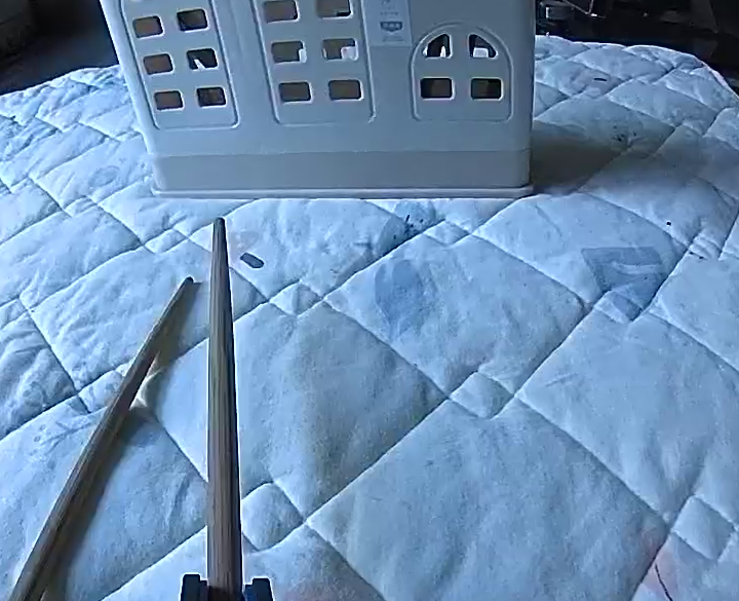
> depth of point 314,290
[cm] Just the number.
24.0
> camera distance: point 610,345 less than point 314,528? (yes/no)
no
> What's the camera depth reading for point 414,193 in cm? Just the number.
29.7
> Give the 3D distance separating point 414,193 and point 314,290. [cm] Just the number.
8.5
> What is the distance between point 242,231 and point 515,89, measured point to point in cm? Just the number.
14.0
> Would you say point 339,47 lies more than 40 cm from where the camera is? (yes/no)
no
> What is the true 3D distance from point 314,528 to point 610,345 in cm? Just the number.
12.3
